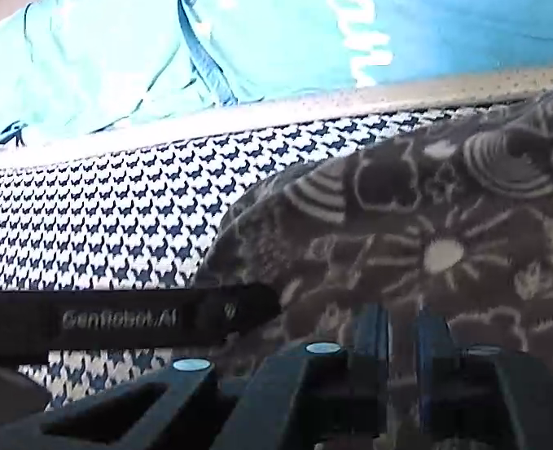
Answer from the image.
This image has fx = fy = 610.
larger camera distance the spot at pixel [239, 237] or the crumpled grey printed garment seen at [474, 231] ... The spot at pixel [239, 237]
